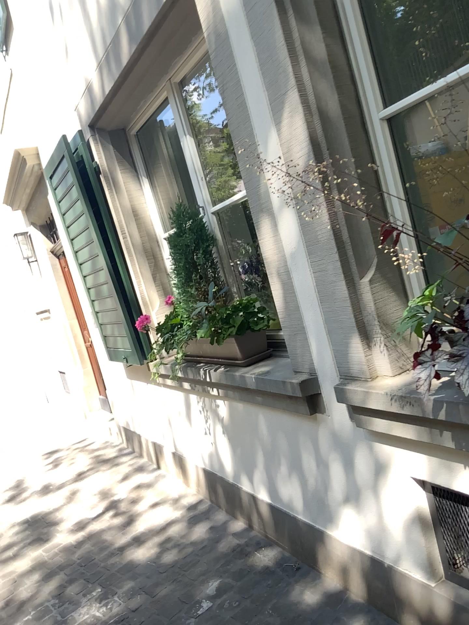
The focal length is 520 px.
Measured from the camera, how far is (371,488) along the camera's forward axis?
69.0 inches

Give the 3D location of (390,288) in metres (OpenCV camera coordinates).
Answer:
(0.48, -0.07, 1.60)

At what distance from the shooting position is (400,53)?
1803 millimetres

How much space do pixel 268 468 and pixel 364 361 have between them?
0.97 metres

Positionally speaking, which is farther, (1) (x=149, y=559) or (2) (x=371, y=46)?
(1) (x=149, y=559)

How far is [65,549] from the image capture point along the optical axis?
3.11 metres

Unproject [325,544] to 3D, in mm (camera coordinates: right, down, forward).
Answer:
(360, 940, 2096)

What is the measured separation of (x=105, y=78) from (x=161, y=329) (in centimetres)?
136

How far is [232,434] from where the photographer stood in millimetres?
2625

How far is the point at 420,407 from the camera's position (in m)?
1.39

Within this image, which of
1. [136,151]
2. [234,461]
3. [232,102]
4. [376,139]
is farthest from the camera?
[136,151]

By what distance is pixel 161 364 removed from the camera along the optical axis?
8.73 ft

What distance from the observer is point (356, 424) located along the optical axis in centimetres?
172

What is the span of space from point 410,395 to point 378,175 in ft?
2.15

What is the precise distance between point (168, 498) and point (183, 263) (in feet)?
5.36

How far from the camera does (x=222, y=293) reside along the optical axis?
8.81ft

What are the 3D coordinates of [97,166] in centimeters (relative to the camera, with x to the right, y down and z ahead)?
(-86, -91, 327)

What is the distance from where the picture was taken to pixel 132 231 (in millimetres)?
3275

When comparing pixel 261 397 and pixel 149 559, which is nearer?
pixel 261 397

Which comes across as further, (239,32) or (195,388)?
(195,388)

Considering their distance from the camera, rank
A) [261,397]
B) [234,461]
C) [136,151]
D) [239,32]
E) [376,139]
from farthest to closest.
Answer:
[136,151] > [234,461] > [261,397] > [239,32] > [376,139]

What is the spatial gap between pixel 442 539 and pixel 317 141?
128cm

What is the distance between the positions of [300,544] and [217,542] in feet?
1.85
